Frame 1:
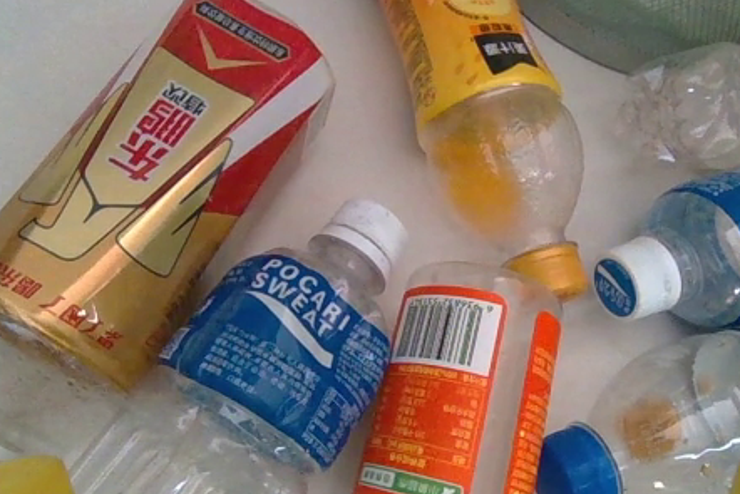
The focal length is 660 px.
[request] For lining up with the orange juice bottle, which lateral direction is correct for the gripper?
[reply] Right.
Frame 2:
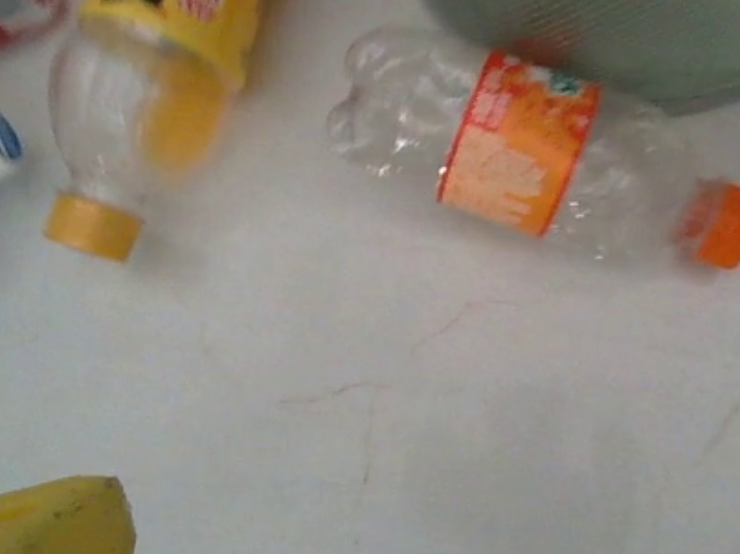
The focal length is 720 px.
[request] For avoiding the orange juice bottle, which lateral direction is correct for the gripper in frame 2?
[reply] Right.
